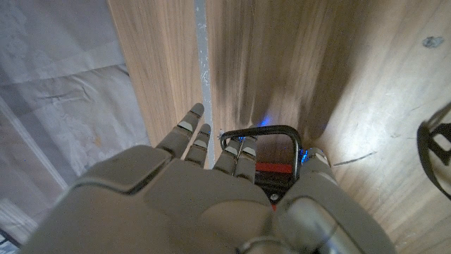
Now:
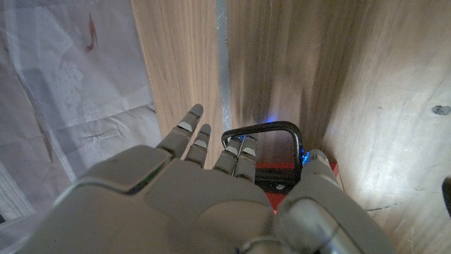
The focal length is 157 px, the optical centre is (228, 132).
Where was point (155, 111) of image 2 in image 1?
[128, 75]
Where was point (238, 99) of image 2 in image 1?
[216, 50]
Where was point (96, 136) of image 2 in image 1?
[57, 97]
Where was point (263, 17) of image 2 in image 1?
out of view
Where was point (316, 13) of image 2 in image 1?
out of view
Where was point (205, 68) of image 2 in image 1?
[178, 12]
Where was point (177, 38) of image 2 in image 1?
out of view
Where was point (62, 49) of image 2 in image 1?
out of view
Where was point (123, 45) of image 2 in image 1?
out of view
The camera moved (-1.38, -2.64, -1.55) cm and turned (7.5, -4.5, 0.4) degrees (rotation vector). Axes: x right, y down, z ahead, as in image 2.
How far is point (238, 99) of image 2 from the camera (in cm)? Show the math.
Match in image 1: (216, 50)
Lens distortion: small, but non-square pixels can throw off triangulation
Estimated depth ~ 22.6 cm
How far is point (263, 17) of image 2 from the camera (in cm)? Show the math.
Match in image 1: out of view, so can't triangulate
Estimated depth ~ 16.5 cm
